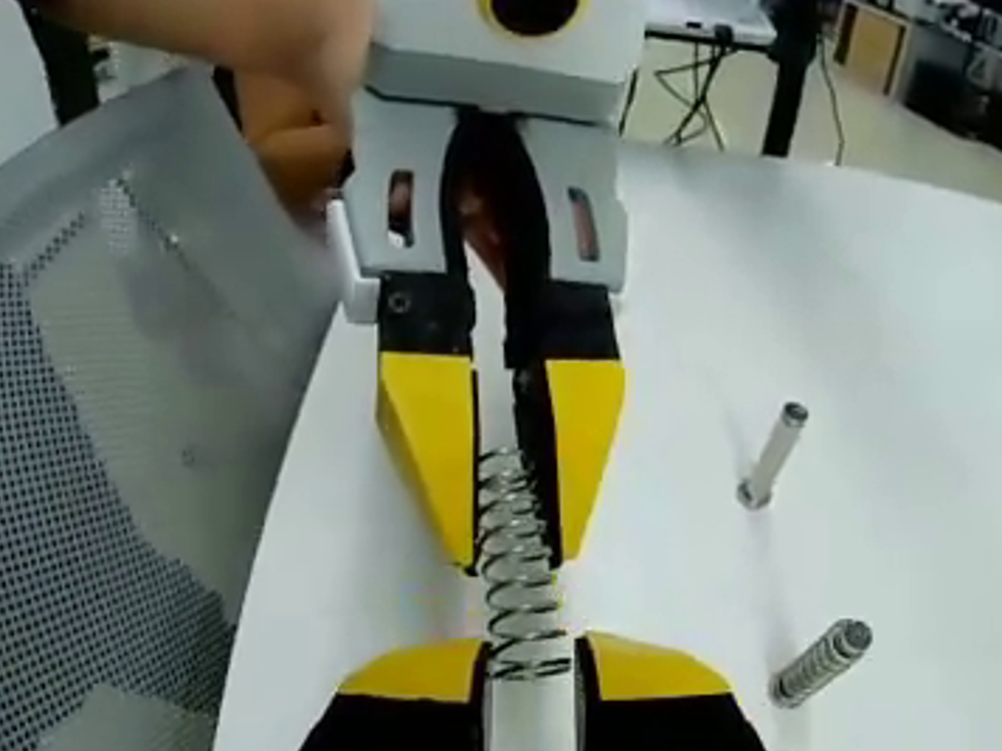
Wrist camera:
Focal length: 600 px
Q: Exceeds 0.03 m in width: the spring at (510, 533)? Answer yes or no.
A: no
